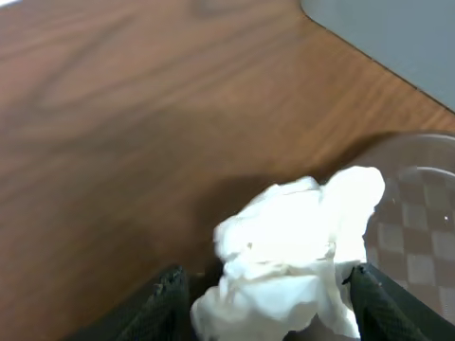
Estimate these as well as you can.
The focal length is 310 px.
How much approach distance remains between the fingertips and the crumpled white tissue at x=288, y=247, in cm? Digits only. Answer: 0.5
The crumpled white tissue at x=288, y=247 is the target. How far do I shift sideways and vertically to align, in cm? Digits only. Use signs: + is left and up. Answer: [-0.7, 0.9]
